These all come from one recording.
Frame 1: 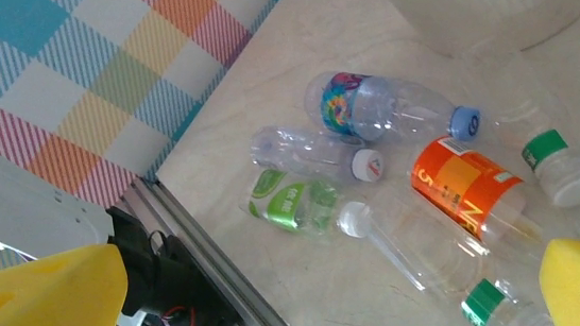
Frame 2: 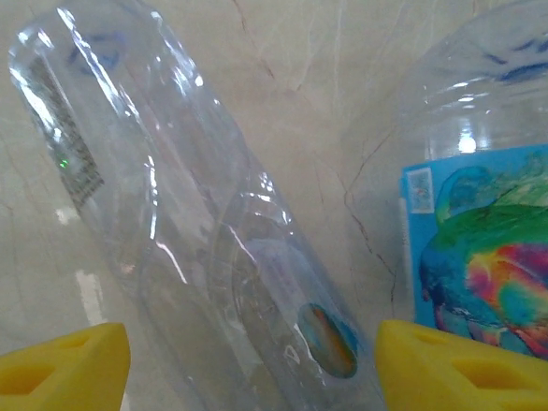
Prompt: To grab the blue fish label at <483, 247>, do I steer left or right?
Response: Right

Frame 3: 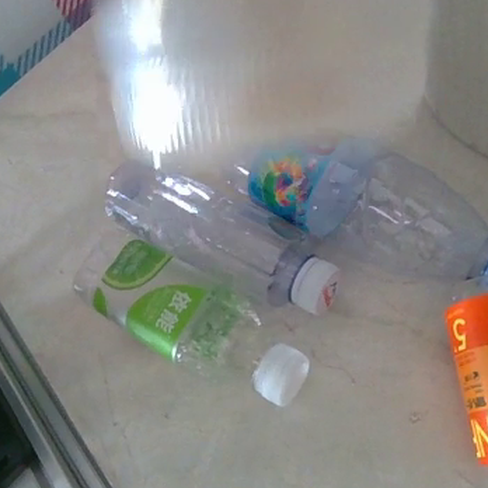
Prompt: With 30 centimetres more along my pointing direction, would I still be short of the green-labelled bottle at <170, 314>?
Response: No

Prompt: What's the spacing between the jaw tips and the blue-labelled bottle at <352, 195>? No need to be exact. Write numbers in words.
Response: Twenty-five centimetres

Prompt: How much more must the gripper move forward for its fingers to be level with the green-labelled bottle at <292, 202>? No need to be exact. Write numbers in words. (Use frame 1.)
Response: Twenty-seven centimetres

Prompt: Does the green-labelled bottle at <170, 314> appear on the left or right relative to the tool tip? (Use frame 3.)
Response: Left

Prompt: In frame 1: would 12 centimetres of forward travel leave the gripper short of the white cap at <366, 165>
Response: Yes

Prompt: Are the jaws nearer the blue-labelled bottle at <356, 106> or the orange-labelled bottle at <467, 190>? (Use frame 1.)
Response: The orange-labelled bottle

